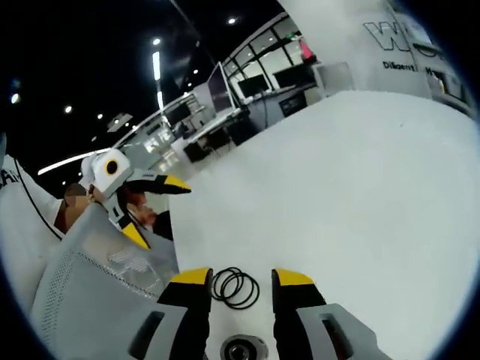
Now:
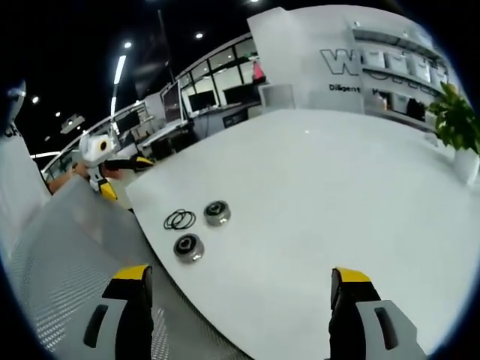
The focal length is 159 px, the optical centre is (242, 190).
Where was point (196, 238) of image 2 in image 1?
[257, 347]
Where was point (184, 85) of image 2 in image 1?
[231, 72]
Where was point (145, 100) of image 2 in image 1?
[194, 91]
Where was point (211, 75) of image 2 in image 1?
[256, 60]
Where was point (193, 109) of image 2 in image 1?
[246, 96]
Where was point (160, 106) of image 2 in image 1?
[209, 97]
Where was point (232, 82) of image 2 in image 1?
[281, 65]
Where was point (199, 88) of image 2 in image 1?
[247, 73]
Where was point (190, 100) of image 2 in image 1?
[241, 87]
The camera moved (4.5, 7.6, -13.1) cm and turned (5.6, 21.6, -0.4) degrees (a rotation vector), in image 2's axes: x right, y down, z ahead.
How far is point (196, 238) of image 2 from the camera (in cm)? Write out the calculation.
Same point in image 1: (257, 347)
Lens distortion: too large to triangulate
Depth ≈ 20.0 cm
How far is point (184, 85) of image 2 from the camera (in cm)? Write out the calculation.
Same point in image 1: (231, 72)
Lens distortion: too large to triangulate
Depth ≈ 374.3 cm
